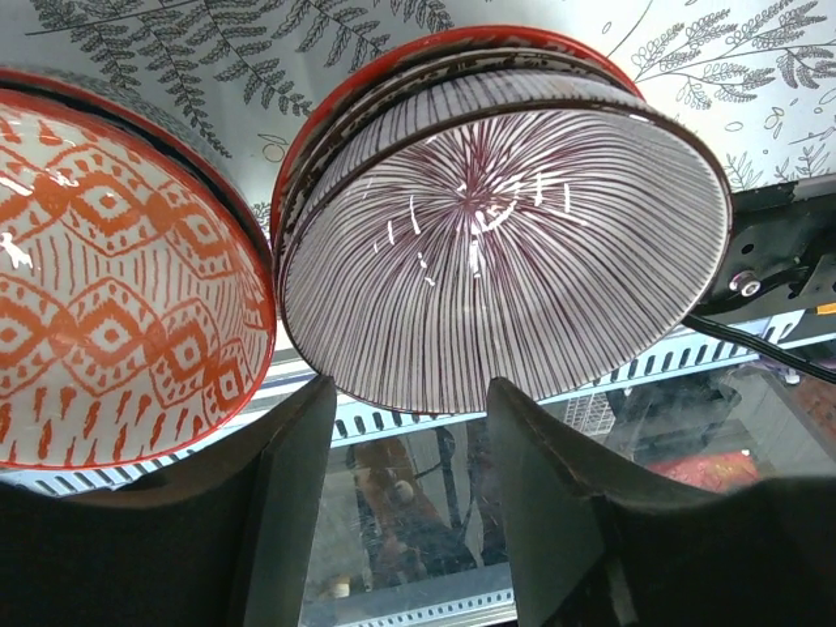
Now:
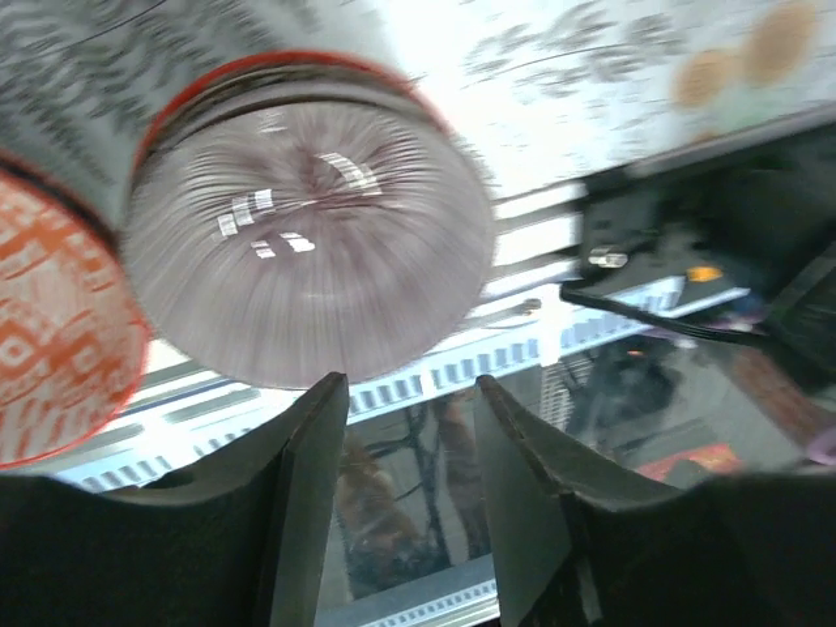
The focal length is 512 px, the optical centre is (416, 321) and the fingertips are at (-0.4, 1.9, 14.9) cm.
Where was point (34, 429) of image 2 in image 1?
[132, 426]
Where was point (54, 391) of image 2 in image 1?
[154, 385]
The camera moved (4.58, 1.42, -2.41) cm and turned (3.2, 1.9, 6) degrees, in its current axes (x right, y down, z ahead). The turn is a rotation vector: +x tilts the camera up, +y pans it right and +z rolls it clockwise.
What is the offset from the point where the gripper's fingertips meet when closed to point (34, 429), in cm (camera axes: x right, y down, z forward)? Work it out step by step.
Match in image 1: (132, 426)
Lens distortion: small
Without the rotation = (132, 426) rotated by (-3.2, -1.9, -6) degrees = (120, 490)
Shift in x = 120 − 34 = 86 px
Pixels from centre = 120 − 416 = -296 px
Depth = (focal length × move right − pixels from centre × move ahead) ÷ shift = (512 × 4.58 − (-296) × (-2.41)) ÷ 86 = (2344.96 − 713.36) ÷ 86 = 1631.6 ÷ 86 = 19.0 cm
Right of the camera = (x − centre x) × depth ÷ focal length = (34 − 416) × 19.0 ÷ 512 = -14.2 cm
Down from the camera = (y − centre y) × depth ÷ focal length = (429 − 321) × 19.0 ÷ 512 = 4.0 cm
From the fingertips = (right, down, depth) − fingertips = (-14.2, 4.0, 19.0) − (-0.4, 1.9, 14.9) = (-13.8, 2.1, 4.1) cm
Would closing now pinch that exact spot? no
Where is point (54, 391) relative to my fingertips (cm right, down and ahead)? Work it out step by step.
Match in image 1: (154, 385)
Lens distortion: small
Without the rotation = (154, 385) rotated by (-3.2, -1.9, -6) degrees = (139, 444)
Shift in x = 139 − 54 = 85 px
Pixels from centre = 139 − 416 = -277 px
Depth = (focal length × move right − pixels from centre × move ahead) ÷ shift = (512 × 4.58 − (-277) × (-2.41)) ÷ 85 = (2344.96 − 667.57) ÷ 85 = 1677.39 ÷ 85 = 19.7 cm
Right of the camera = (x − centre x) × depth ÷ focal length = (54 − 416) × 19.7 ÷ 512 = -13.9 cm
Down from the camera = (y − centre y) × depth ÷ focal length = (391 − 321) × 19.7 ÷ 512 = 2.7 cm
From the fingertips = (right, down, depth) − fingertips = (-13.9, 2.7, 19.7) − (-0.4, 1.9, 14.9) = (-13.5, 0.8, 4.8) cm
Would closing now pinch that exact spot? no
